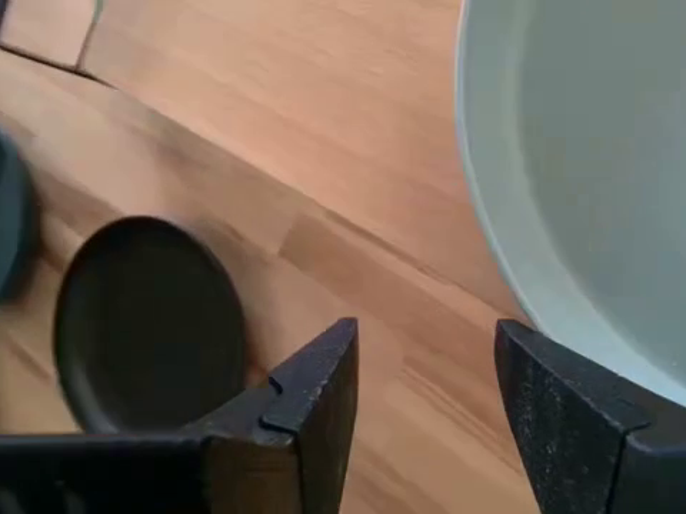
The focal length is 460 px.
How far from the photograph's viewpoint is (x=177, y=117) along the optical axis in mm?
197

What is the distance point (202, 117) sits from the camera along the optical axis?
191 mm

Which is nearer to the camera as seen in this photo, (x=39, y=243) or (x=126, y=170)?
(x=126, y=170)

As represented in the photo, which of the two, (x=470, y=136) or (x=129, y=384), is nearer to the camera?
(x=470, y=136)

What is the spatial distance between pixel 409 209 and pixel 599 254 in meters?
0.06

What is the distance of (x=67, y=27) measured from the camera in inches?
18.05

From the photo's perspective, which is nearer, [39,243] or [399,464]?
[399,464]

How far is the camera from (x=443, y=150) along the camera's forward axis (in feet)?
0.48

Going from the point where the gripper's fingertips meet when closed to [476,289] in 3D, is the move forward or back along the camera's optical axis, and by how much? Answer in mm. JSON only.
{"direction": "forward", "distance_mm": 34}

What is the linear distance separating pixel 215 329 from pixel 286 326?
61 millimetres

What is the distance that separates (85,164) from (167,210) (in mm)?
110

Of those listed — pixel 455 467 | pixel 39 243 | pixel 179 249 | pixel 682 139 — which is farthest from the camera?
pixel 39 243

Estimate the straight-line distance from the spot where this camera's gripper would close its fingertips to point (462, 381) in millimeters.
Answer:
198

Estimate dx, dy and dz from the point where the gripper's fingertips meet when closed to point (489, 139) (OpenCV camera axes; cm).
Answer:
(1.9, -5.2, 2.0)

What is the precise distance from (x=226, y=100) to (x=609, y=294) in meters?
0.15

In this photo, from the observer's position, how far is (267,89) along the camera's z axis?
6.96 inches

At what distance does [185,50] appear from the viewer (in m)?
0.20

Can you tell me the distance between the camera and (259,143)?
17.8cm

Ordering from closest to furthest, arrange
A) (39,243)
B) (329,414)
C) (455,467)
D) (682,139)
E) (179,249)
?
1. (329,414)
2. (682,139)
3. (455,467)
4. (179,249)
5. (39,243)

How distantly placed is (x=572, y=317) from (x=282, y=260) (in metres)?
0.25

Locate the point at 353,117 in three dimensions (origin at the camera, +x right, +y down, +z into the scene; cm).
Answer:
(0.4, -4.8, 16.1)

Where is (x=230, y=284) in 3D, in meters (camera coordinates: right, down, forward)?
(-0.079, 0.020, 0.343)

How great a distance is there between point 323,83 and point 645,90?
102 millimetres

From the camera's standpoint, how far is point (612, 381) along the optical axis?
2.66 inches

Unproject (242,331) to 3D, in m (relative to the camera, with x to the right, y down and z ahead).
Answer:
(-0.071, 0.054, 0.342)

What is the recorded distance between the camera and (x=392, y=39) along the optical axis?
0.15 m

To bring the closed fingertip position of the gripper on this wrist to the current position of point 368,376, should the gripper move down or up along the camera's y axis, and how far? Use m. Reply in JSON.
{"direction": "down", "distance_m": 0.063}
